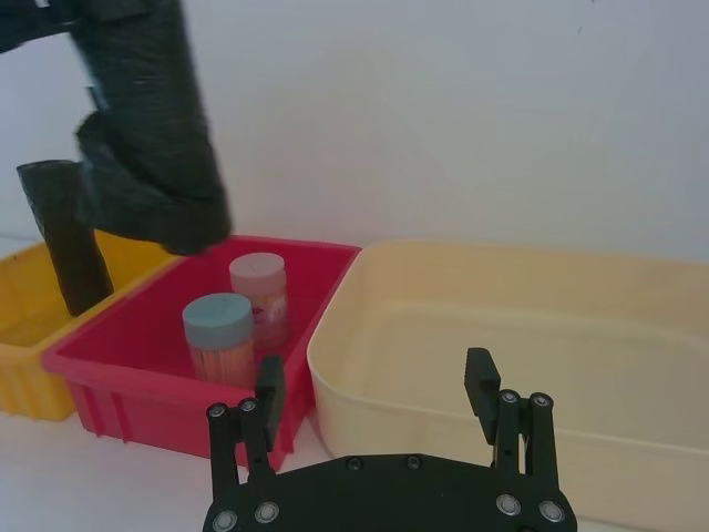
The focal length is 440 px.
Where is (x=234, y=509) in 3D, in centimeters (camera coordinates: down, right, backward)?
(5.7, -2.8, -10.0)

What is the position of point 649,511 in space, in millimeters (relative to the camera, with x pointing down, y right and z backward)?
(134, 161, -236)

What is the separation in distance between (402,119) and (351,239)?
15.7cm

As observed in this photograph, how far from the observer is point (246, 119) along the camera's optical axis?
0.51 m

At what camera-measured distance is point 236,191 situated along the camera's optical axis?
0.55 m

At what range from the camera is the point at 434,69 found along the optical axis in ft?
1.49

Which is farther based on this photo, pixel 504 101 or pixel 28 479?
pixel 504 101

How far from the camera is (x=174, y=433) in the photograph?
0.30 metres

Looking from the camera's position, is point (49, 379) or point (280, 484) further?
point (49, 379)

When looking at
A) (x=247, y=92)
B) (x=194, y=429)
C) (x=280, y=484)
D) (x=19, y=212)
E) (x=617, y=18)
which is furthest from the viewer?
(x=19, y=212)

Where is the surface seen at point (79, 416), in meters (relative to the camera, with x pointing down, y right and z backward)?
(0.112, -0.204, -0.321)

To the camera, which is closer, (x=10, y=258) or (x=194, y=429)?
(x=194, y=429)

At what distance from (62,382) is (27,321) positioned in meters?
0.18

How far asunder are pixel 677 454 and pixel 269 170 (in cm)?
46.4

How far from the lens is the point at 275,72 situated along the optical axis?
1.591 feet

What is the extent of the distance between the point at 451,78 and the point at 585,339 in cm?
30.0

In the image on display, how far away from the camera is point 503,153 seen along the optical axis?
47.5 centimetres

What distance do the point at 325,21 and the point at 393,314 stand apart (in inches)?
12.48

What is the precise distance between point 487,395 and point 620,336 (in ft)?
1.21

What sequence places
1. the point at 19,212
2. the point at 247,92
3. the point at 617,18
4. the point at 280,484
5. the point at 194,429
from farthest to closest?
the point at 19,212 → the point at 247,92 → the point at 617,18 → the point at 194,429 → the point at 280,484

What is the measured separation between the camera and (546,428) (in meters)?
0.13

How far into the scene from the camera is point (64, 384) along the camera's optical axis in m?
0.32

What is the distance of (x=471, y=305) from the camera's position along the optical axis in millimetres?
477
